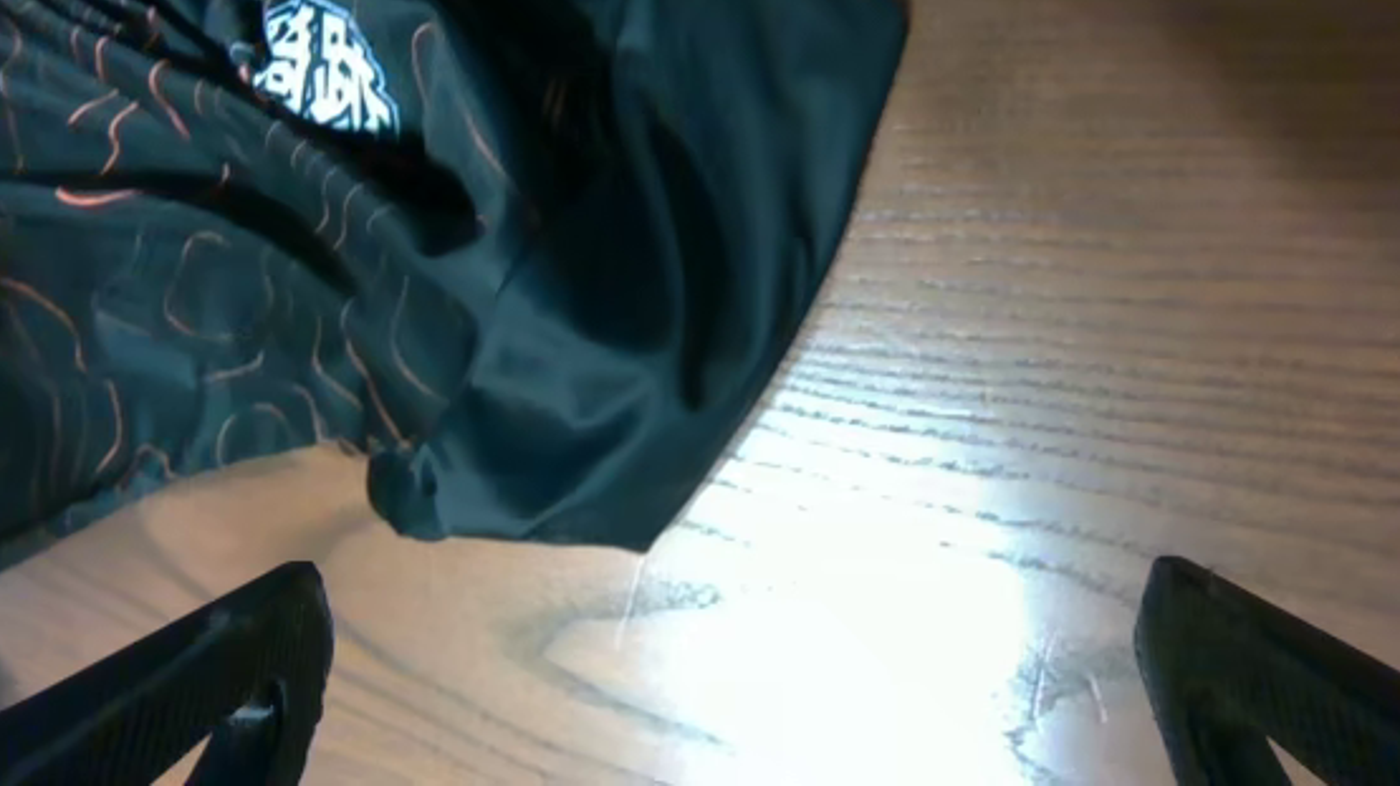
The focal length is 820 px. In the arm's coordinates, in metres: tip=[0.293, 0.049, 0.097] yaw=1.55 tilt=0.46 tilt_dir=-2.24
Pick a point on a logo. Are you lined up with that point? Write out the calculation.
Logo: at (322, 77)
Going straight down, the gripper lands at: (900, 407)
Offset right in the picture ≈ -0.145 m
Offset up in the picture ≈ 0.079 m
Picture right, in the arm's axes = (cos(yaw), sin(yaw)) = (cos(1.55), sin(1.55)) = (0.021, 1.000)
Picture up, in the arm's axes = (-sin(yaw), cos(yaw)) = (-1.000, 0.021)
Move = offset right × picture right + offset up × picture up = -0.145 × (0.021, 1.000) + 0.079 × (-1.000, 0.021) = (-0.082, -0.143) m
New position = tip + move = (0.293, 0.049) + (-0.082, -0.143) = (0.211, -0.094) m
Distance to move = √((-0.082)² + (-0.143)²) = 0.165 m
Lined up (within 0.02 m)? 0.165 ≥ 0.02, so no
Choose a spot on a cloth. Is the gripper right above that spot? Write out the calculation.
Cloth: at (400, 142)
Going straight down, the gripper lands at: (900, 407)
Offset right in the picture ≈ -0.122 m
Offset up in the picture ≈ 0.062 m
Picture right, in the arm's axes = (cos(yaw), sin(yaw)) = (cos(1.55), sin(1.55)) = (0.021, 1.000)
Picture up, in the arm's axes = (-sin(yaw), cos(yaw)) = (-1.000, 0.021)
Move = offset right × picture right + offset up × picture up = -0.122 × (0.021, 1.000) + 0.062 × (-1.000, 0.021) = (-0.065, -0.121) m
New position = tip + move = (0.293, 0.049) + (-0.065, -0.121) = (0.228, -0.072) m
Distance to move = √((-0.065)² + (-0.121)²) = 0.137 m
Lined up (within 0.02 m)? 0.137 ≥ 0.02, so no
